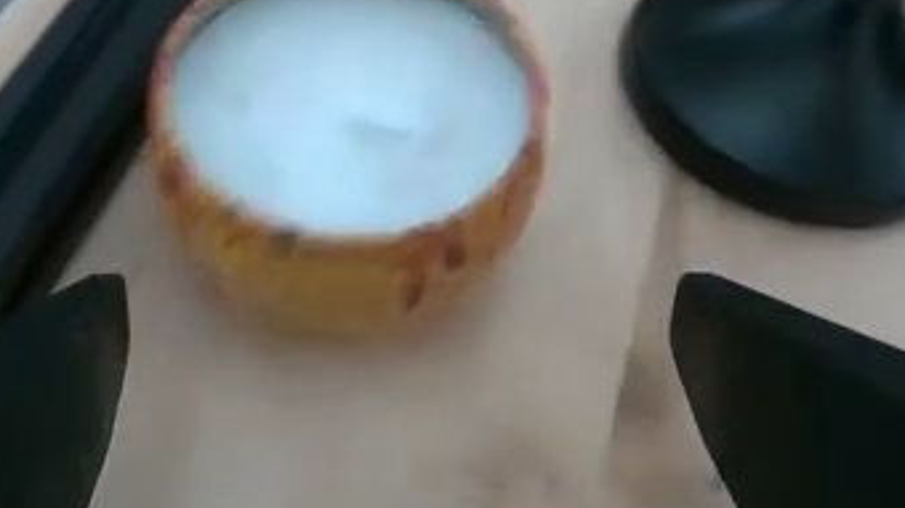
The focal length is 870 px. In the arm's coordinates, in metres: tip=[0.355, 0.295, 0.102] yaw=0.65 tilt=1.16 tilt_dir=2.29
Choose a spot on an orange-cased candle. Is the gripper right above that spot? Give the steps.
Orange-cased candle: at (350, 121)
Going straight down, the gripper lands at: (432, 487)
Offset right in the picture ≈ -0.007 m
Offset up in the picture ≈ 0.039 m
Picture right, in the arm's axes = (cos(yaw), sin(yaw)) = (cos(0.65), sin(0.65)) = (0.796, 0.605)
Picture up, in the arm's axes = (-sin(yaw), cos(yaw)) = (-0.605, 0.796)
Move = offset right × picture right + offset up × picture up = -0.007 × (0.796, 0.605) + 0.039 × (-0.605, 0.796) = (-0.029, 0.027) m
Goal = tip + move = (0.355, 0.295) + (-0.029, 0.027) = (0.326, 0.322) m
Distance to move = √((-0.029)² + 0.027²) = 0.040 m
Lined up (within 0.02 m)? 0.040 ≥ 0.02, so no
